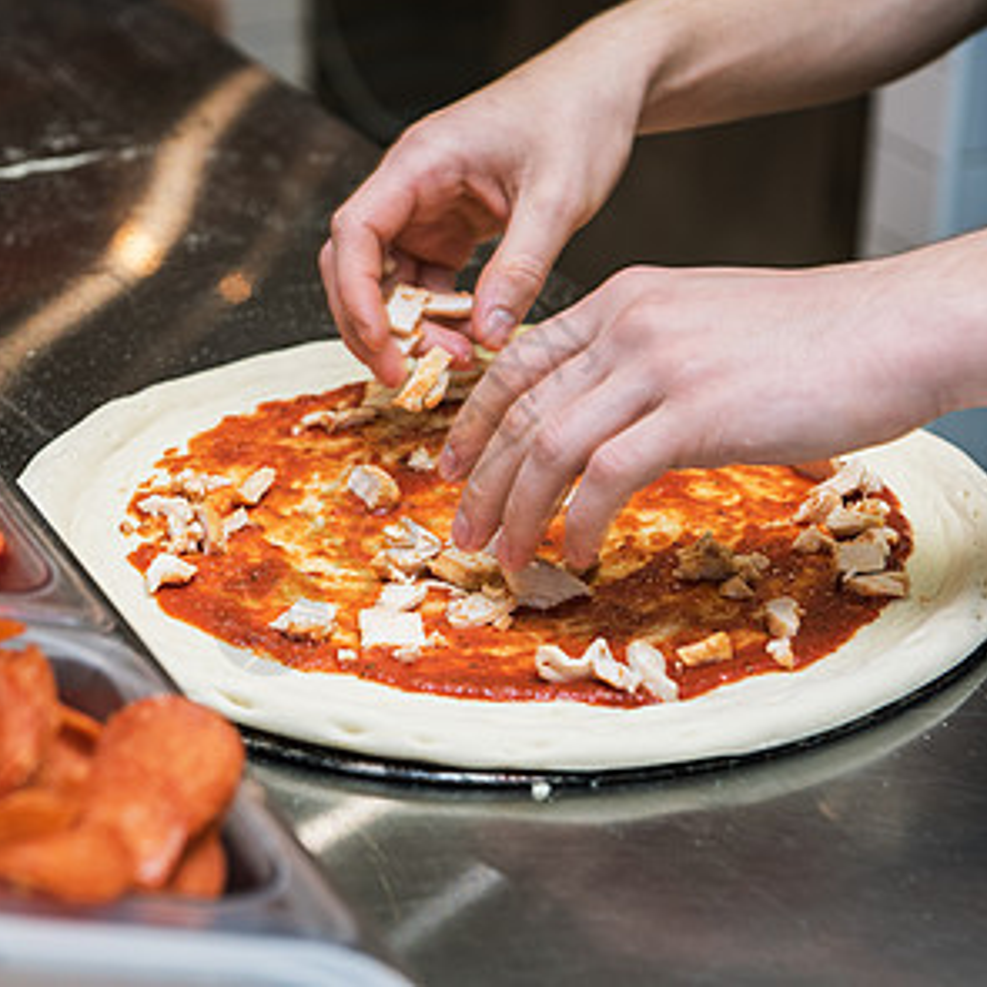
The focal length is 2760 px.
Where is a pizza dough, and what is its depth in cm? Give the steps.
Position in the image: (523, 734)
Edges: (51, 523), (965, 654)
Size in the image = sqrt((965 - 51)**2 + (654 - 523)**2) = 923 px
Physical size ~ 33.0 cm
Distance = focal length * physical size / size in the image = 2760 * 33.0 / 923 = 98.7 cm
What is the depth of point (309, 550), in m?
1.059
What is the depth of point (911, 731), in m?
0.961
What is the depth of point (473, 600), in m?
1.014
